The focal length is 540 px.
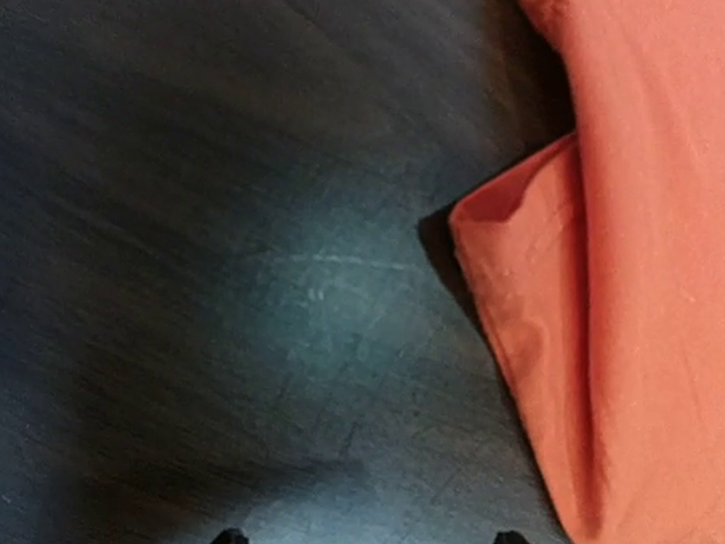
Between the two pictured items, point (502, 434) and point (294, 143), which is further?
point (502, 434)

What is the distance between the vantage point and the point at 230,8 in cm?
10.8

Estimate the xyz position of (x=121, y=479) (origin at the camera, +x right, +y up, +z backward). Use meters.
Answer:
(-0.051, -0.044, -0.101)

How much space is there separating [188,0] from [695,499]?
0.765ft

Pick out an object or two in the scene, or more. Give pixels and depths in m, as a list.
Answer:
- orange T-shirt [687,199]: 0.162 m

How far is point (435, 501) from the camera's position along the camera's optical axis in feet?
0.423

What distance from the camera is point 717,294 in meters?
0.170

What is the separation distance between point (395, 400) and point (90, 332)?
70 mm

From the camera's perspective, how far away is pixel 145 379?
0.339ft

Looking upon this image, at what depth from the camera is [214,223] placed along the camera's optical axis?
0.108m

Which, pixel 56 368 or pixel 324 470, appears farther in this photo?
pixel 324 470

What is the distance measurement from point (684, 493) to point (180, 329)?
183mm

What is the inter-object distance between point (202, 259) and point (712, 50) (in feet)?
0.670

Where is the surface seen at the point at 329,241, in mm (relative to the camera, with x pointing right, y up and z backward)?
(-7, 7, -117)

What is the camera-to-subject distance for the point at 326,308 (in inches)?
4.63

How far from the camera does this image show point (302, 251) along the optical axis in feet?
0.378

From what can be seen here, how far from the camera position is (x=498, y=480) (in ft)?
0.447
